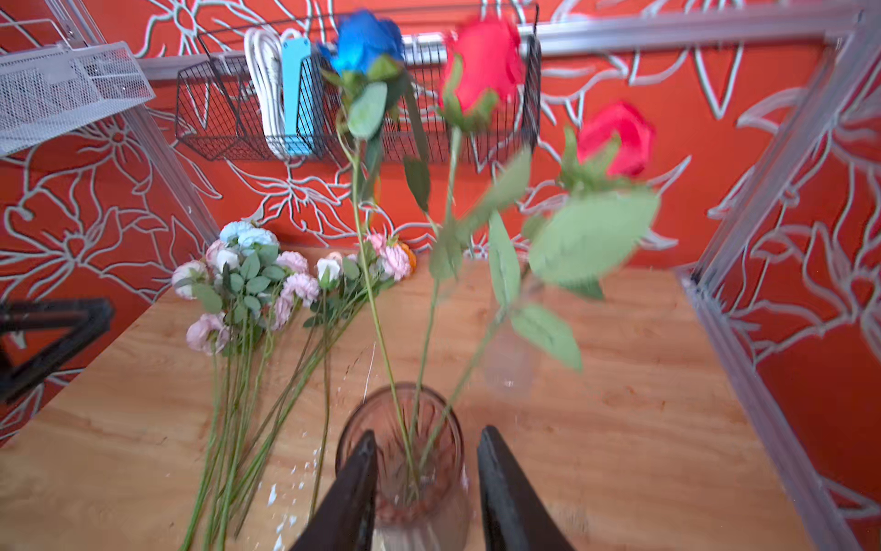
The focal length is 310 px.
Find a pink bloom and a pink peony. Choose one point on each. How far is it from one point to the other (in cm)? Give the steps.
Pink bloom: pixel (206, 334), depth ≈ 55.4 cm
Pink peony: pixel (396, 261), depth ≈ 60.3 cm
Gap across the image ≈ 35.7 cm
Depth gap = 60.3 − 55.4 = 4.9 cm
Total distance = √(gap across the image² + depth gap²) = √(35.7² + 4.9²) = 36.0 cm
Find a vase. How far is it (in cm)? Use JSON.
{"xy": [420, 523], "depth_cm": 20.5}
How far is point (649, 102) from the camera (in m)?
0.478
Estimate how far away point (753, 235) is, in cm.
53.5
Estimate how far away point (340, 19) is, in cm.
48.7
